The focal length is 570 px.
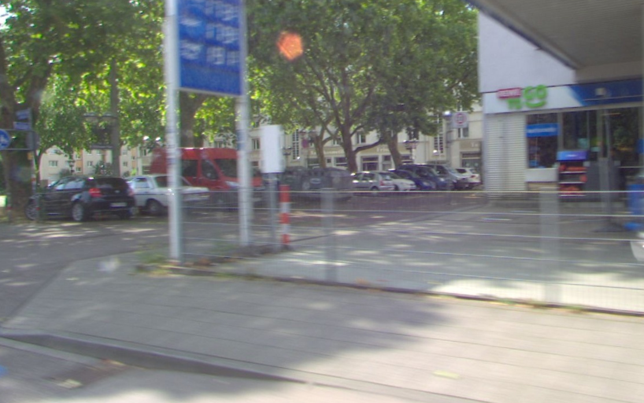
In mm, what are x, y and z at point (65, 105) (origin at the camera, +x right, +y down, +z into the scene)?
(-27782, -10184, 66175)

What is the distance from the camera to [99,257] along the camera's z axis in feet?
33.9

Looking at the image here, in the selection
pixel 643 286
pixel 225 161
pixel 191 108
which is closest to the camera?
pixel 643 286

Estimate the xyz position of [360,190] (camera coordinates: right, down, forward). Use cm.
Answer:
(229, -61, 3310)

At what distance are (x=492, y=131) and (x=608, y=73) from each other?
14.5 feet

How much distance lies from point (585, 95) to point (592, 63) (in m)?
1.34

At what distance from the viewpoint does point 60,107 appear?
67.2 meters

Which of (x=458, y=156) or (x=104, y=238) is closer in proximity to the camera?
(x=104, y=238)

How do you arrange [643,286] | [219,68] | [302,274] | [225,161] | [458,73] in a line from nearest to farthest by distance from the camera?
[643,286]
[302,274]
[219,68]
[225,161]
[458,73]

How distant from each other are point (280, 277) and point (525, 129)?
1463cm

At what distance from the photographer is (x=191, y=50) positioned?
8.65 meters

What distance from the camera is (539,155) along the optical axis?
22142 mm

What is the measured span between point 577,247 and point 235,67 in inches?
250

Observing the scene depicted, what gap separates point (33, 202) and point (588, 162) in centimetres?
1824

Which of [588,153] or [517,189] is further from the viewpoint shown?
[517,189]

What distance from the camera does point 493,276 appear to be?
268 inches

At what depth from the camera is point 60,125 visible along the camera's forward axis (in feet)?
215

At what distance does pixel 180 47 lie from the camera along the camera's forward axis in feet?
27.9

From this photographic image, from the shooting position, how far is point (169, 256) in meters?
9.68

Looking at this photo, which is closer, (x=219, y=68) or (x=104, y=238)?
(x=219, y=68)

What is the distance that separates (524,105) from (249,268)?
14040 millimetres

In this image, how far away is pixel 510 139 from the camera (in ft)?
63.4

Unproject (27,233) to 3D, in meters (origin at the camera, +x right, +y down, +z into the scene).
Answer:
(-7.55, 0.77, 15.90)
